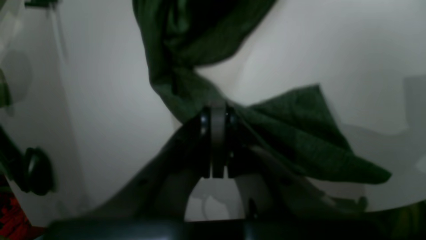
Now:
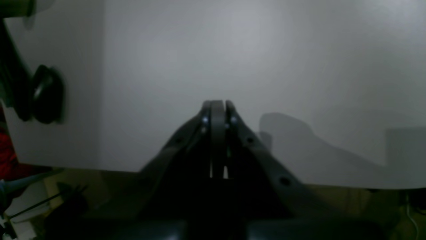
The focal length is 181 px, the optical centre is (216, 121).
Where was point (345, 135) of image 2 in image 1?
hidden
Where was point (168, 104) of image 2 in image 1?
[133, 166]
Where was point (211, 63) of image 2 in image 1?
[152, 134]
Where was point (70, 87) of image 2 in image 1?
[55, 161]
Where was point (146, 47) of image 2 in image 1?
[105, 124]
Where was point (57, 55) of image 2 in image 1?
[39, 135]
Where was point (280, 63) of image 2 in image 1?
hidden
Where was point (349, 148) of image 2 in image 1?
hidden
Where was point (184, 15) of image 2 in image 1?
[123, 100]
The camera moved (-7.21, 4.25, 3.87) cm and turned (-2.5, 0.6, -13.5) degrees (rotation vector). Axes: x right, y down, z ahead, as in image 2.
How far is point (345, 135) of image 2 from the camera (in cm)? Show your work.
Same point in image 1: hidden, so can't triangulate
Depth ≈ 12.9 cm
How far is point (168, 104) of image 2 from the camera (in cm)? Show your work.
Same point in image 1: (133, 166)
Lens distortion: small
Corrected for the turn = (133, 166) rotated by (2.5, -0.6, 13.5) degrees = (124, 137)
Parallax in x = 124 − 168 = -44 px
Pixels from centre = 124 − 216 = -92 px
Depth = (focal length × move right − pixels from centre × move ahead) / parallax = (181 × (-7.21) − (-92) × 3.87) / (-44) = (-1305.01 − (-356.04)) / (-44) = -948.97 / (-44) = 21.6 cm
